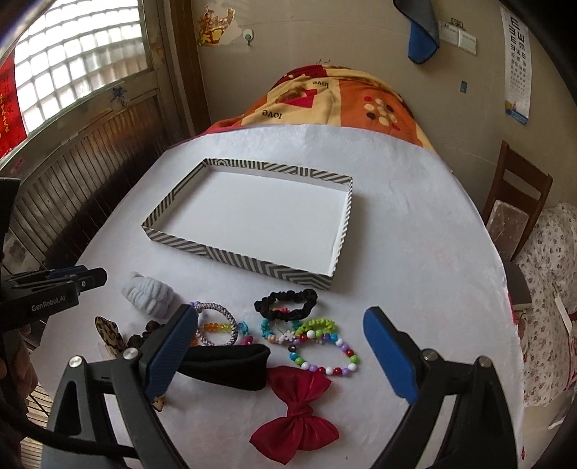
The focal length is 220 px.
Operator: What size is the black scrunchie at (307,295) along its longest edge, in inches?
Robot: Probably 2.9 inches.
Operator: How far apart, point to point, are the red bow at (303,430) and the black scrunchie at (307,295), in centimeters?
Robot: Close to 15.9 centimeters.
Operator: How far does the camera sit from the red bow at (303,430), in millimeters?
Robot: Depth: 158 millimeters.
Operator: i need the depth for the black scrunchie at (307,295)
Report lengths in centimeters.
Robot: Looks like 26.5 centimeters.
